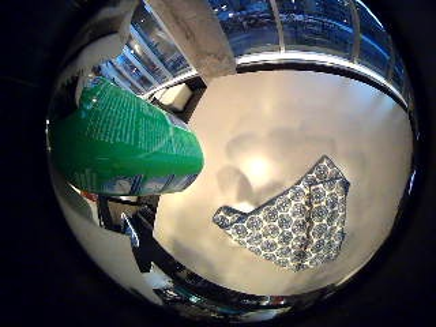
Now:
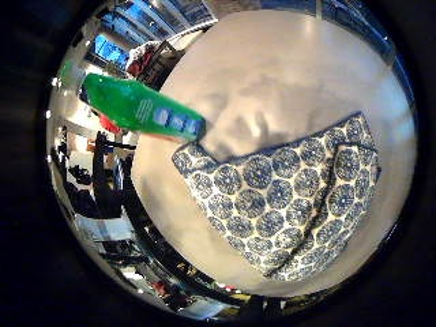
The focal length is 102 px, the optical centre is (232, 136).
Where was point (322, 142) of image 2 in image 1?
[301, 186]
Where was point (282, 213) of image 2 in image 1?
[289, 230]
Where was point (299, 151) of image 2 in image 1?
[289, 196]
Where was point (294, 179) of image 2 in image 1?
[290, 211]
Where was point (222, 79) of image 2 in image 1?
[229, 156]
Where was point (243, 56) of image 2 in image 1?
[239, 135]
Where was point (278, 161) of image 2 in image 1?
[279, 205]
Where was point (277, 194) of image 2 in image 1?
[283, 221]
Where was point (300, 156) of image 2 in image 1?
[290, 198]
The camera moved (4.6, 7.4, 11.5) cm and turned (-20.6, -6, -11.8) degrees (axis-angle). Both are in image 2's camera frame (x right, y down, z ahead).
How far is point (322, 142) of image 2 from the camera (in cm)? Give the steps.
Same point in image 1: (301, 186)
Lens distortion: too large to triangulate
Estimated depth ≈ 11.8 cm
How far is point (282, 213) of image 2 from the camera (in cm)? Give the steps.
Same point in image 1: (289, 230)
Lens distortion: too large to triangulate
Estimated depth ≈ 10.2 cm
